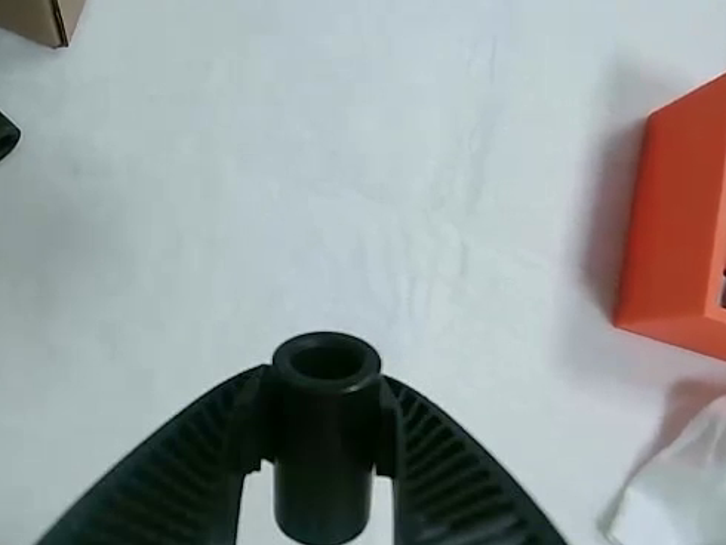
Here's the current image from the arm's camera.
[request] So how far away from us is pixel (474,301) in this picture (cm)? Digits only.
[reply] 26.6
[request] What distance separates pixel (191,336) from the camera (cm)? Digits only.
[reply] 23.5
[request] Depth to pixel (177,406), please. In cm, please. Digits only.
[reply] 22.9
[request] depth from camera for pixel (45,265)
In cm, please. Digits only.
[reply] 22.6
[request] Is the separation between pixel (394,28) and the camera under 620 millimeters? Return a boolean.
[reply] True
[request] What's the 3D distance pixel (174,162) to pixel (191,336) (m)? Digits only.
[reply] 0.064
